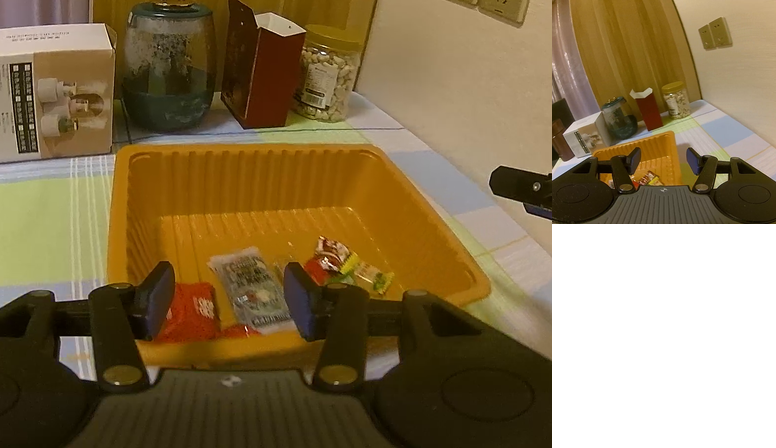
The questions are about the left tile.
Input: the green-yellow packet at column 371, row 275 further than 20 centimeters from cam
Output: yes
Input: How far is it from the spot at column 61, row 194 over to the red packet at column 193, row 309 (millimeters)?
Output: 199 millimeters
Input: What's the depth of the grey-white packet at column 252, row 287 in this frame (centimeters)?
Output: 26.8 centimeters
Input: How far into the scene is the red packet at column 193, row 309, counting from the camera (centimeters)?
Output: 24.3 centimeters
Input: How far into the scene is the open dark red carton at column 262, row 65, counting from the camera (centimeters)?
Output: 43.9 centimeters
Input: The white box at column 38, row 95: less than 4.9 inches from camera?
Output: no
